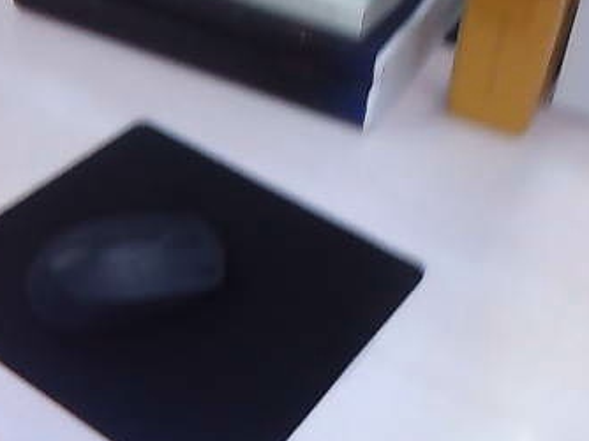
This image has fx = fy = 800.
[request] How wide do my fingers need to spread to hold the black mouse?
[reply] 2.3 in
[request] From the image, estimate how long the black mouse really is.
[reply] 3.8 in
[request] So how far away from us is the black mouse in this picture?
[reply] 15.6 in
